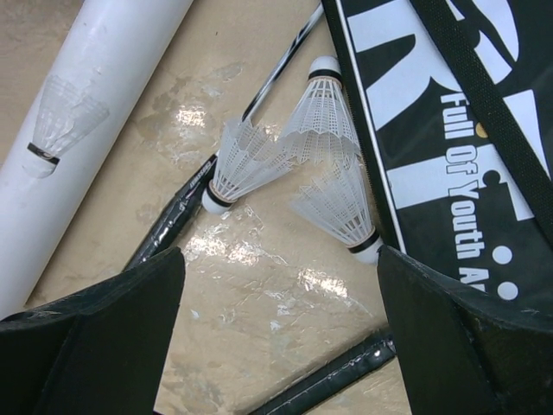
- For reaching the white shuttlecock at (70, 114), does the long white tube at (117, 39) go up or down in the picture?
- down
- Assess: does a 0.095 m forward motion of the gripper leave the fingertips short of the white shuttlecock at (70, 114)?
- yes
- If the gripper were moved 0.1 m forward, would its fingertips stop short of the long white tube at (117, 39)?
- yes
- Which way should someone move the white shuttlecock at (70, 114) so it appears centred left-to-right in the photo, with the camera unchanged?
- right
- Is the long white tube at (117, 39) located right of the jaws in this frame?
- no
